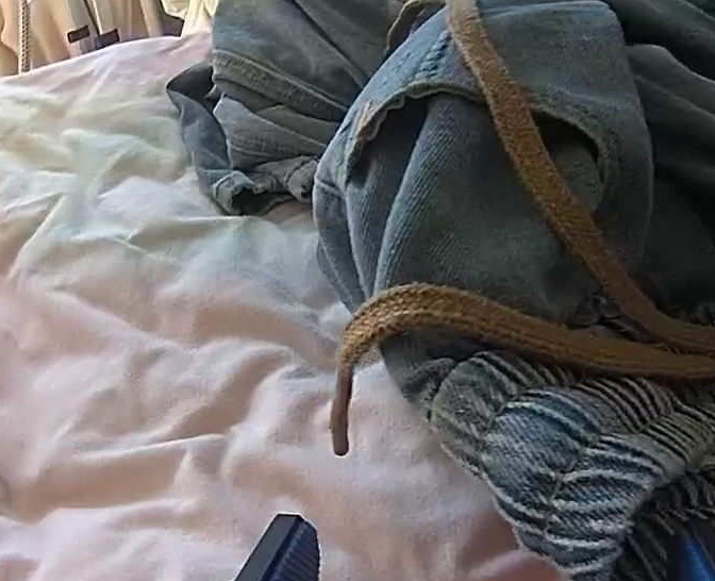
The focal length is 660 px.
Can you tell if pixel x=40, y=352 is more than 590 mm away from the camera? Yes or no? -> No
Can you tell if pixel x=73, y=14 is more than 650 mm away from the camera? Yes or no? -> Yes
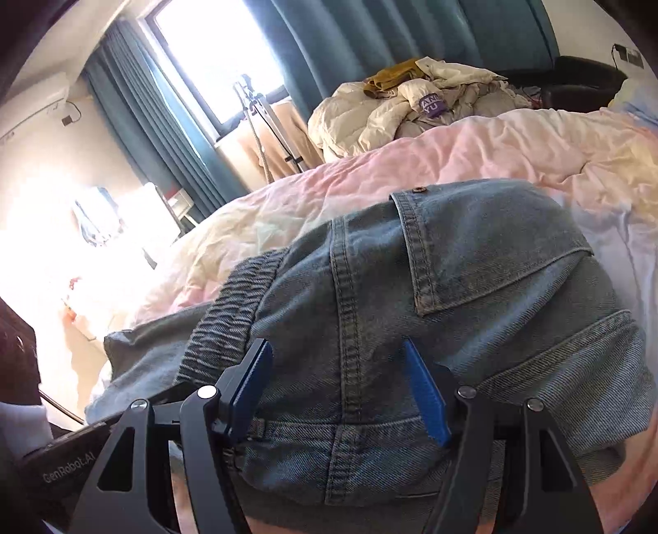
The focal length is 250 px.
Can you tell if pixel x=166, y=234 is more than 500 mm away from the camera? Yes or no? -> Yes
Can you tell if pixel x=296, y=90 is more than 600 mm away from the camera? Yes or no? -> Yes
